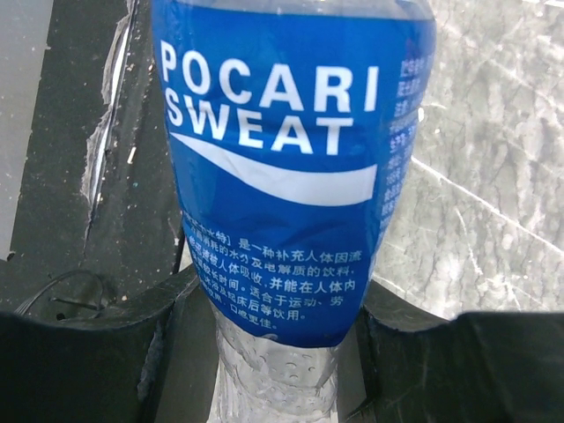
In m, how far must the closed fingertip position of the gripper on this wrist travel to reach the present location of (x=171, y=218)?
0.110

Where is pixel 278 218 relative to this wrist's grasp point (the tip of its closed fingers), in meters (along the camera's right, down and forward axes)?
(0.004, -0.017, -0.090)

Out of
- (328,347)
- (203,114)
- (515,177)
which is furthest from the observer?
(515,177)

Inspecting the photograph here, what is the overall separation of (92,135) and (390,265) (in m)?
0.214

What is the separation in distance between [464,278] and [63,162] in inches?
10.86

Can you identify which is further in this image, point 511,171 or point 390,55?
point 511,171

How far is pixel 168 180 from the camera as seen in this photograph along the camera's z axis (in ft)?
0.756

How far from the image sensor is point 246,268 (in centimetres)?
6.7

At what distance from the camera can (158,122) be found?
230 mm

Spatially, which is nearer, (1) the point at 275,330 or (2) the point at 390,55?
(2) the point at 390,55

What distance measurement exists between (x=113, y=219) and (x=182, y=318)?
0.574 ft

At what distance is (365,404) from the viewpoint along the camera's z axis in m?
0.073

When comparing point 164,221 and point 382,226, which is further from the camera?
point 164,221

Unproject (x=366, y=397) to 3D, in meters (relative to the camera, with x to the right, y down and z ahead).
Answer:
(0.015, 0.037, 0.068)

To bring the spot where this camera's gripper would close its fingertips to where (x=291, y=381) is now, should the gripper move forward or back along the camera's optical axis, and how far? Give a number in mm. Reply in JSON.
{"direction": "back", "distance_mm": 64}

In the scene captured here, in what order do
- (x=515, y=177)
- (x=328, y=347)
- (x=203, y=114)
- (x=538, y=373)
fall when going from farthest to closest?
(x=515, y=177), (x=328, y=347), (x=203, y=114), (x=538, y=373)

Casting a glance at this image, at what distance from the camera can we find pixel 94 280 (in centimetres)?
23.2

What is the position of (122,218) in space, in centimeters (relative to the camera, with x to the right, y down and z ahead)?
(-11.2, 0.6, 23.2)

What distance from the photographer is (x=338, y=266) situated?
65 millimetres

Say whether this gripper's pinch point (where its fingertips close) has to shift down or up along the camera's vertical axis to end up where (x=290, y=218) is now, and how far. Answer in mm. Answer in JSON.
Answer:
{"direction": "up", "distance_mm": 17}

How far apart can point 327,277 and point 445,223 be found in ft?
0.598

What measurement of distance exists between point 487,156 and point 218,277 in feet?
0.686

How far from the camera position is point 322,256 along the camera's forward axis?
2.46 inches

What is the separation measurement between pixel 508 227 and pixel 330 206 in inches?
8.28

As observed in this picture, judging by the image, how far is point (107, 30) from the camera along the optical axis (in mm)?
227

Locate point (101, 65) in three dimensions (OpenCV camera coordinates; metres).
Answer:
(-0.124, -0.096, 0.228)

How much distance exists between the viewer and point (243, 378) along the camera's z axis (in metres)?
0.095
